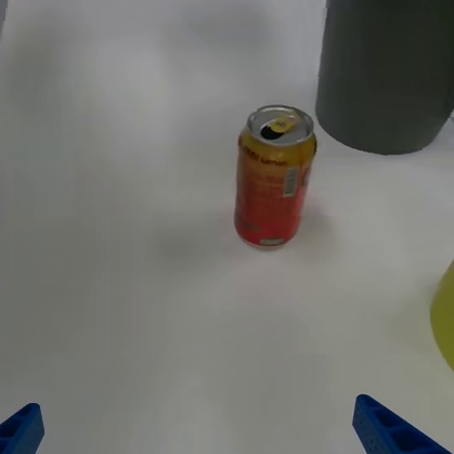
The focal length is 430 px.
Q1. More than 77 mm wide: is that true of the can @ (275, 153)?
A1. No.

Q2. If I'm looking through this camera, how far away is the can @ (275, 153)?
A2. 33.5 cm.

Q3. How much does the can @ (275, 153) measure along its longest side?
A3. 12.5 cm.

